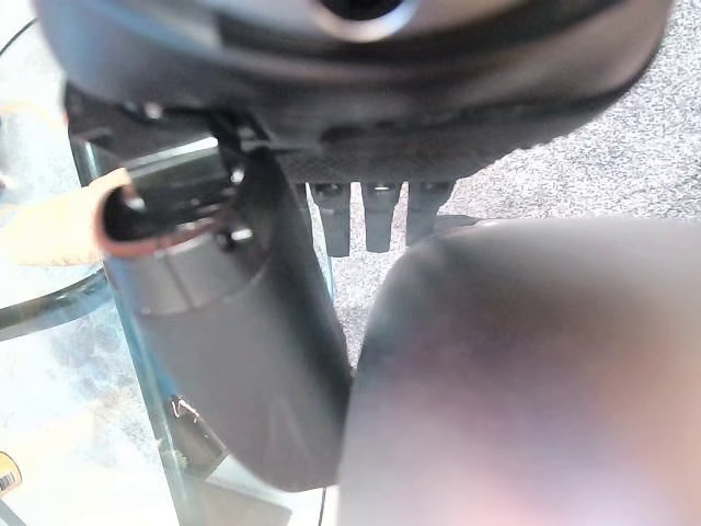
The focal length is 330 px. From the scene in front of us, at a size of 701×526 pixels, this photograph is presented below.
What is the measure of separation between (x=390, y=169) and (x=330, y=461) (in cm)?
8.2

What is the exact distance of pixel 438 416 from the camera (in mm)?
74

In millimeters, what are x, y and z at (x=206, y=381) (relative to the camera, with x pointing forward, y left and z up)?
(71, 30, -23)

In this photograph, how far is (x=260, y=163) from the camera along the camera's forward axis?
2.45 inches

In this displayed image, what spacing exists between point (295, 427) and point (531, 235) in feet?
0.294

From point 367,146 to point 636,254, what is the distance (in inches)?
3.43

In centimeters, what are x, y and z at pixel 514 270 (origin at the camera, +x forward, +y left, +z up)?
(9.6, -4.9, 0.1)

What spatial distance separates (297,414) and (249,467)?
0.025 meters

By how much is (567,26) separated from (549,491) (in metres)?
0.076

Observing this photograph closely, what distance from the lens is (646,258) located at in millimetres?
93

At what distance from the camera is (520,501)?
0.061 meters

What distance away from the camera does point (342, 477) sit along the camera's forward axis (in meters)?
0.072

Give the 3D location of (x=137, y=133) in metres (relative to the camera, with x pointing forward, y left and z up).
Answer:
(0.057, 0.036, 0.024)

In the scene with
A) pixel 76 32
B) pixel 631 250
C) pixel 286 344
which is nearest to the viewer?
pixel 76 32

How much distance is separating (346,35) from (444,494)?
3.20 inches

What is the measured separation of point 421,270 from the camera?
107 millimetres

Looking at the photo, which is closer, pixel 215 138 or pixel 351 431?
pixel 215 138

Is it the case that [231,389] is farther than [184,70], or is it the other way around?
[231,389]

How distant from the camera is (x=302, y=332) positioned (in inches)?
2.87

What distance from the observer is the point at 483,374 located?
7.8 centimetres

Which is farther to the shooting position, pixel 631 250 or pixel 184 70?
pixel 631 250

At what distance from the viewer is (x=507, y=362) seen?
79mm

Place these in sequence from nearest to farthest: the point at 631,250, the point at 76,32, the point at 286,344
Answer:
the point at 76,32, the point at 286,344, the point at 631,250
